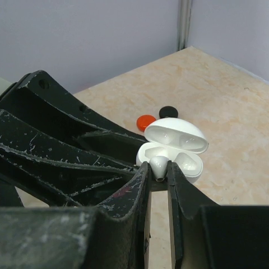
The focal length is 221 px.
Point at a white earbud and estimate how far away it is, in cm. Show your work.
Pixel: (160, 164)
Endpoints: (155, 178), (160, 156)
Size in the image = sqrt((160 - 155)^2 + (178 - 156)^2) = 23 px
Actual size ≈ 1.5 cm
Depth = focal length * actual size / size in the image = 221 * 1.5 / 23 = 14.4 cm
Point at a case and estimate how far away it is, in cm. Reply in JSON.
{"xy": [185, 162], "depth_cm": 15.9}
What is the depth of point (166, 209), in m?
0.402
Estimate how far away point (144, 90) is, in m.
0.647
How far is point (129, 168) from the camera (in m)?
0.152
